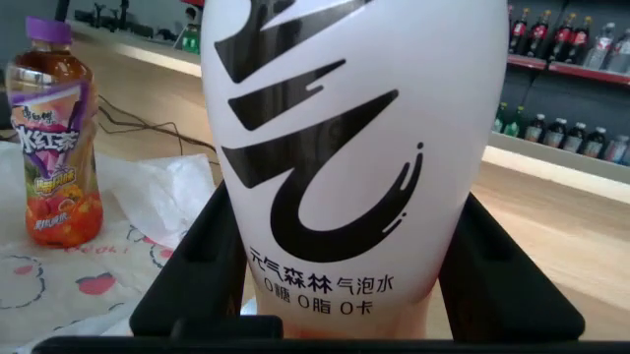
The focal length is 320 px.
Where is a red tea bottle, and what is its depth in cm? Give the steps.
Pixel: (57, 147)
Edge pixels: (41, 20), (73, 246)
Span in the image = √((73 − 41)² + (246 − 20)²) = 228 px
Real span ≈ 21.6 cm
Distance = focal length × real span / span in the image = 320 × 21.6 / 228 = 30.3 cm
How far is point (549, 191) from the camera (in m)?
0.44
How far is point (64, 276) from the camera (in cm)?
30.1
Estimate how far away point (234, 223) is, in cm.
9.2
